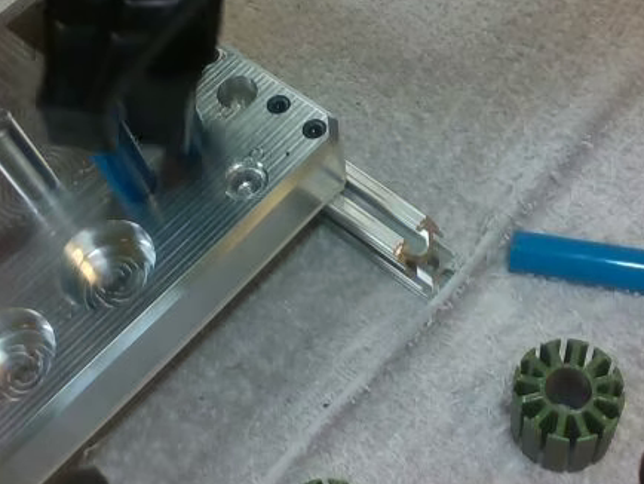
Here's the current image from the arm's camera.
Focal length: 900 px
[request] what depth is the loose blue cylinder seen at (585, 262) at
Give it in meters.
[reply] 0.386 m
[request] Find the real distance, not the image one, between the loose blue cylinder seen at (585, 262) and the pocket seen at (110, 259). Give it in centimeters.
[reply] 19.9 cm
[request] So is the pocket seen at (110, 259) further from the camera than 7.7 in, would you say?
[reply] yes
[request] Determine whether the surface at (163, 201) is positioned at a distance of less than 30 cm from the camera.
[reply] no
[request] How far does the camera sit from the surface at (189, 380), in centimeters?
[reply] 39.9 cm
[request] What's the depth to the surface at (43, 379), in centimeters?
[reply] 34.7 cm
